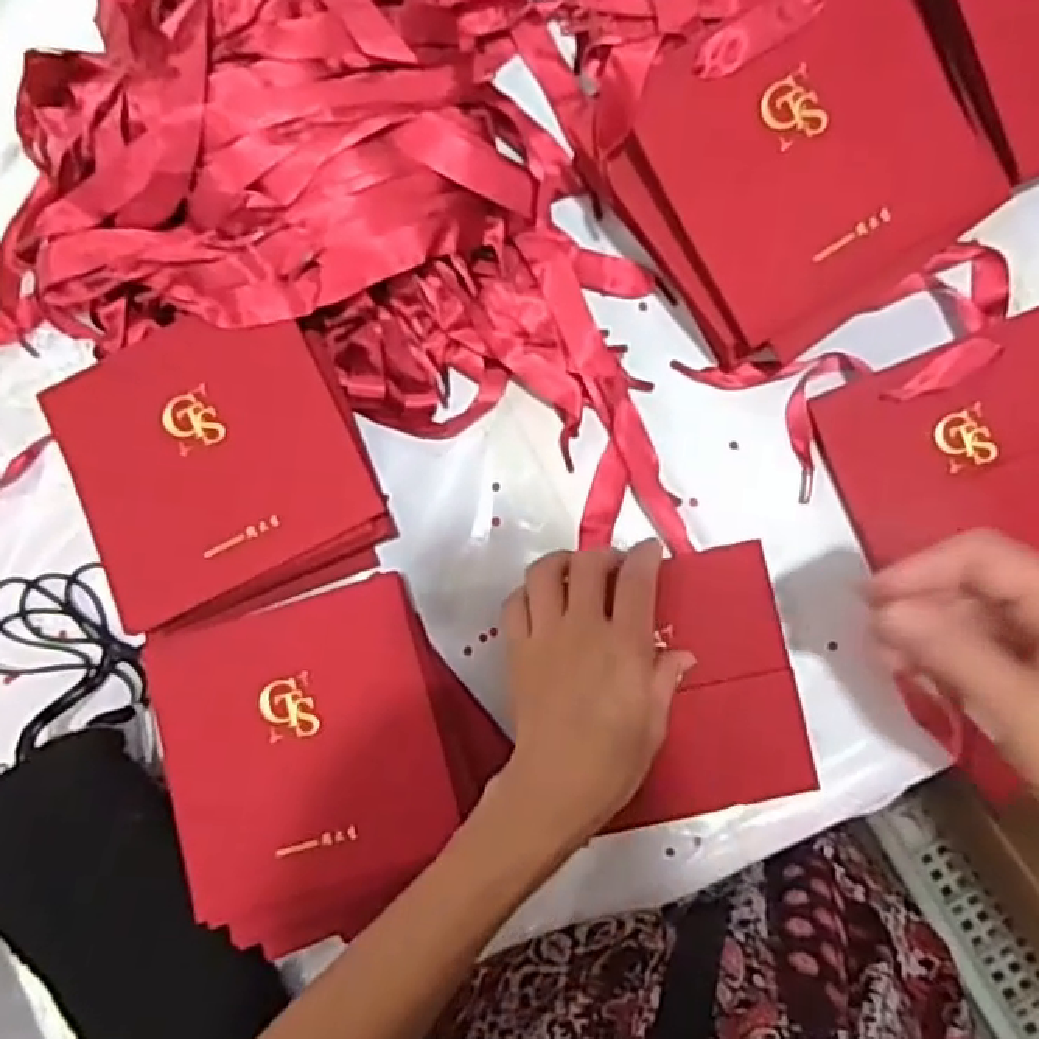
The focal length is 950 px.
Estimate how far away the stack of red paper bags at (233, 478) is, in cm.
51.8
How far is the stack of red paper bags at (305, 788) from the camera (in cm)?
49.9
